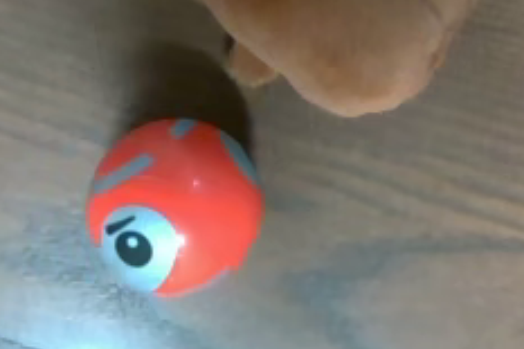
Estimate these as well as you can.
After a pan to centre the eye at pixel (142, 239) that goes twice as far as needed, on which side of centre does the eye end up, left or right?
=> Right
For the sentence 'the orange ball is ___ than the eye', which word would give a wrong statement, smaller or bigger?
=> Smaller
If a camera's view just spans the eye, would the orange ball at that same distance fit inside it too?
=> No
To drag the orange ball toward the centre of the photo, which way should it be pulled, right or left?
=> Right
